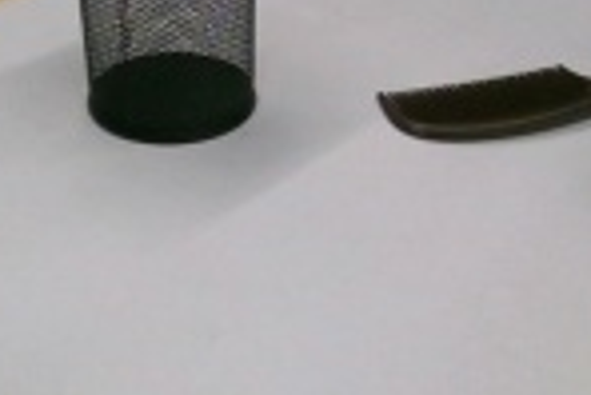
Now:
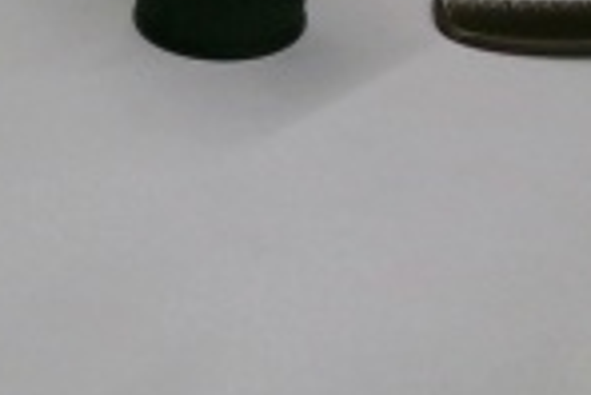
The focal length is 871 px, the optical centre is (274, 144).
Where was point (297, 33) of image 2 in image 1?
[247, 113]
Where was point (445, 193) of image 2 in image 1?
[392, 263]
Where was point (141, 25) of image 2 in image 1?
[95, 113]
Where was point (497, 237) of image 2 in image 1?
[442, 304]
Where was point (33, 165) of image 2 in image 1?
out of view
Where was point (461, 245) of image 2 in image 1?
[408, 314]
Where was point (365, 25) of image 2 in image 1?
[313, 100]
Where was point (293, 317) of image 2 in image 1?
out of view
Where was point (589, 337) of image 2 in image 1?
out of view
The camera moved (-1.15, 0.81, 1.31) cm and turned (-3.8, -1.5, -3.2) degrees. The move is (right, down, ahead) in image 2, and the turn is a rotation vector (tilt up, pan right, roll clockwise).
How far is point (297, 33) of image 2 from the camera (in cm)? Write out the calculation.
In image 1: (247, 113)
Lens distortion: small
With the camera's turn undone = (247, 113) rotated by (3.8, 1.5, 3.2) degrees = (273, 54)
Disparity in x = 273 - 297 = -24 px
Pixels from centre = 273 - 274 = -1 px
Depth = (focal length · move right - pixels from centre · move ahead) / disparity = (871 · (-1.15) - (-1) · 1.31) / (-24) = (-1001.65 - (-1.31)) / (-24) = -1000.34 / (-24) = 41.7 cm
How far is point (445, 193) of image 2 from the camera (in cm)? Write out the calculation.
In image 1: (392, 263)
Lens distortion: small
With the camera's turn undone = (392, 263) rotated by (3.8, 1.5, 3.2) degrees = (409, 212)
Disparity in x = 409 - 445 = -36 px
Pixels from centre = 409 - 274 = 135 px
Depth = (focal length · move right - pixels from centre · move ahead) / disparity = (871 · (-1.15) - 135 · 1.31) / (-36) = (-1001.65 - 176.85) / (-36) = -1178.5 / (-36) = 32.7 cm
